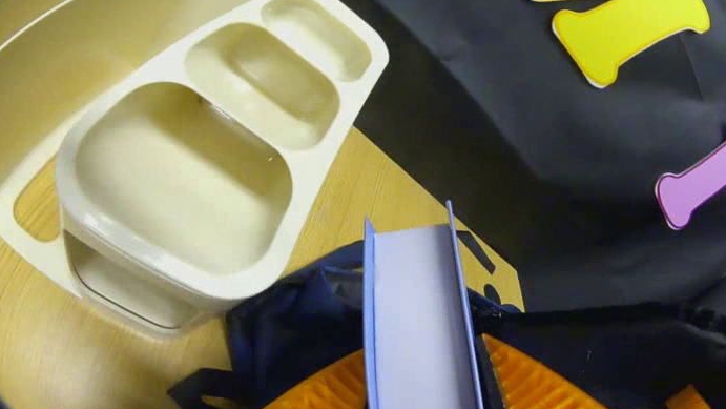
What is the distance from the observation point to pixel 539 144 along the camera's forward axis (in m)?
0.460

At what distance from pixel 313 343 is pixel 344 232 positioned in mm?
180

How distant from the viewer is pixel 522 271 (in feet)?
2.152

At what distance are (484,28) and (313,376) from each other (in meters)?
0.471

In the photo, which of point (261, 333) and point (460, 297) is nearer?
point (460, 297)

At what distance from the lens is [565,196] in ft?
1.629

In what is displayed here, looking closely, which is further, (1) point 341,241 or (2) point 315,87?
(1) point 341,241

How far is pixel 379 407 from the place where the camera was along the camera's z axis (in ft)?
0.324

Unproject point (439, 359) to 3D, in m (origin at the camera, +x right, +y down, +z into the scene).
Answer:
(0.026, 0.064, 0.108)

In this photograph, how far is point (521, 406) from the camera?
80 millimetres

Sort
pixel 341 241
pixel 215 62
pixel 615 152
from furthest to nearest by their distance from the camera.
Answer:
pixel 615 152 > pixel 341 241 > pixel 215 62

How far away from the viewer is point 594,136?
42.7 centimetres

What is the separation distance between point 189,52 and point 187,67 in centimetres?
1.5

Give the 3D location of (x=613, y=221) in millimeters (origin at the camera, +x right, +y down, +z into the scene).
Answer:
(462, 35, 494)

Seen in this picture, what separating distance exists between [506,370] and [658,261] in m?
0.684

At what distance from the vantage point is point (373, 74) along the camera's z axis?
0.213 m

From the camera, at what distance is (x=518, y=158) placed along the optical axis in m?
0.479

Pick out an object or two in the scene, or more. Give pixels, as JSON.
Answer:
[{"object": "wooden table", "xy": [23, 329]}]
